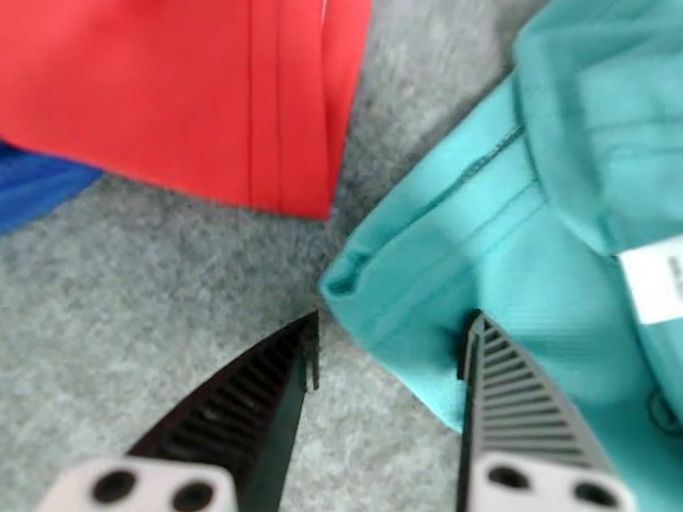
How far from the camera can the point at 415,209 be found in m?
0.127

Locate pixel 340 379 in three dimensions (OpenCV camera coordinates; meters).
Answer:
(0.002, 0.034, 0.130)

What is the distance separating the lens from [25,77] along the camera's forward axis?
0.102 m

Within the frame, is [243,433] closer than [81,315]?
Yes

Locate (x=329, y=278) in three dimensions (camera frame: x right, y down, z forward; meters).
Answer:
(-0.001, 0.007, 0.126)

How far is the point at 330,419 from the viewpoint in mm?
131

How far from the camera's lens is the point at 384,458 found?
0.436ft

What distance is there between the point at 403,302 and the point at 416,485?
52mm

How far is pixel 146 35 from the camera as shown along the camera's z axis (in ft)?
0.363

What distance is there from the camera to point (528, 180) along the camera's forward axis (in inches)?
5.17

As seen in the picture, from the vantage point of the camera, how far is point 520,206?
0.131 meters

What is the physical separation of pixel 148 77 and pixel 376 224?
0.064 m

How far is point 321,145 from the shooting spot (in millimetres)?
123

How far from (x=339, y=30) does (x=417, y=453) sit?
11.4cm

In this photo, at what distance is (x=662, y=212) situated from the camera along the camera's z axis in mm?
122

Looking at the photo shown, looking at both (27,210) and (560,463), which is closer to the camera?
(560,463)

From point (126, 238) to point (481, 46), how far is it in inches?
4.20

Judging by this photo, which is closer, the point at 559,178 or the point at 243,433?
the point at 243,433

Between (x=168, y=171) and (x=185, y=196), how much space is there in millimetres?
12

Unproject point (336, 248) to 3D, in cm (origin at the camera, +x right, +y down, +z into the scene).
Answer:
(0.1, -0.1, 13.0)

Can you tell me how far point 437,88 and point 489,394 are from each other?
8.1cm
